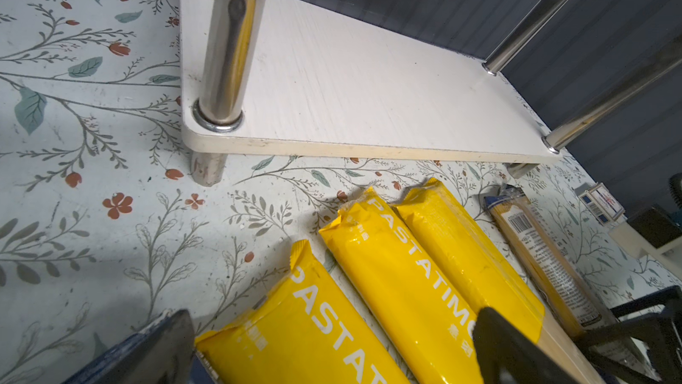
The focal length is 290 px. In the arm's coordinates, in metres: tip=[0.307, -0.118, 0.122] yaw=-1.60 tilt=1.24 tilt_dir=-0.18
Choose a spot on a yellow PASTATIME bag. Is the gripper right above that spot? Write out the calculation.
Yellow PASTATIME bag: at (425, 315)
Where the gripper would land: (266, 372)
Offset right in the image ≈ 0.110 m
Offset up in the image ≈ 0.036 m
Image right, in the arm's axes = (cos(yaw), sin(yaw)) = (cos(-1.60), sin(-1.60)) = (-0.029, -1.000)
Image up, in the arm's axes = (-sin(yaw), cos(yaw)) = (1.000, -0.029)
Move = offset right * image right + offset up * image up = 0.110 * (-0.029, -1.000) + 0.036 * (1.000, -0.029) = (0.033, -0.111) m
Goal = tip + move = (0.307, -0.118) + (0.033, -0.111) = (0.340, -0.229) m
Length of the move = sqrt(0.033^2 + (-0.111)^2) = 0.116 m
Lined up (within 0.02 m)? 0.116 >= 0.02, so no
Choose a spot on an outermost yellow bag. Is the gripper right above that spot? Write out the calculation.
Outermost yellow bag: at (445, 229)
Where the gripper would land: (266, 372)
Offset right in the image ≈ 0.158 m
Offset up in the image ≈ 0.115 m
Image right, in the arm's axes = (cos(yaw), sin(yaw)) = (cos(-1.60), sin(-1.60)) = (-0.029, -1.000)
Image up, in the arm's axes = (-sin(yaw), cos(yaw)) = (1.000, -0.029)
Move = offset right * image right + offset up * image up = 0.158 * (-0.029, -1.000) + 0.115 * (1.000, -0.029) = (0.110, -0.161) m
Goal = tip + move = (0.307, -0.118) + (0.110, -0.161) = (0.417, -0.279) m
Length of the move = sqrt(0.110^2 + (-0.161)^2) = 0.195 m
Lined up (within 0.02 m)? 0.195 >= 0.02, so no
